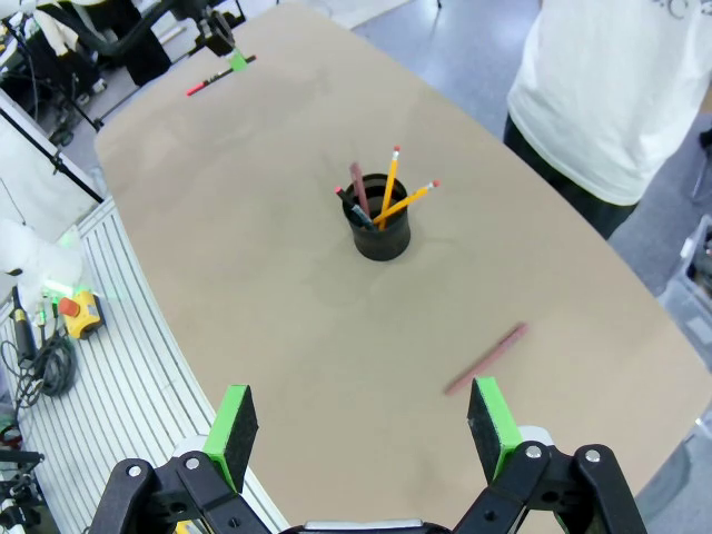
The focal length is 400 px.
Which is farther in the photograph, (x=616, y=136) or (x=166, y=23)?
(x=166, y=23)

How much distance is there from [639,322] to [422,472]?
1.209 ft

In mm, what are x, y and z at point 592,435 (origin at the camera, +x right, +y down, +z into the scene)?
(311, 209, 441)

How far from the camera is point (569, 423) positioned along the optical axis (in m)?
0.454

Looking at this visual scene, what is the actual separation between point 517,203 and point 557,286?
13.9 cm

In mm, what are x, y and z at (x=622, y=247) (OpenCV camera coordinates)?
(1092, -120, 1407)

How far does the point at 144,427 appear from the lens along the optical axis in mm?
683

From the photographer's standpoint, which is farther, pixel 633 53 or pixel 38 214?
pixel 38 214

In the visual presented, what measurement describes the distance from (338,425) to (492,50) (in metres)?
2.165

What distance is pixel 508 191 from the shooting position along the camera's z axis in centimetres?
57.3

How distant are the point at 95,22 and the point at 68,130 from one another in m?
1.348

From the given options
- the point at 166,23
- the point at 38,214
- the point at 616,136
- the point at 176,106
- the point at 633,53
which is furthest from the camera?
the point at 166,23

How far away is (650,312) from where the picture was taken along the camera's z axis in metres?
0.476

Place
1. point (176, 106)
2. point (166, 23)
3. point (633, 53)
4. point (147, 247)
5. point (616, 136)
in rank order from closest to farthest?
1. point (633, 53)
2. point (616, 136)
3. point (147, 247)
4. point (176, 106)
5. point (166, 23)

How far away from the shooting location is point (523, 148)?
78.2cm

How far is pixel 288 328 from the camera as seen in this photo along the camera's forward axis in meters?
0.559

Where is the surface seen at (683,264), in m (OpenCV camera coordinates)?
(1.257, -0.049, 1.188)

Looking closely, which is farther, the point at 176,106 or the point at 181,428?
the point at 176,106

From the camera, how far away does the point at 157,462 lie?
2.151 ft

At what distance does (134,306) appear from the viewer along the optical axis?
2.544ft

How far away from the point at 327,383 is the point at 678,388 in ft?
1.668

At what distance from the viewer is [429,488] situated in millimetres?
458

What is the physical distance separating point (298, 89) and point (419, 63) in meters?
1.530
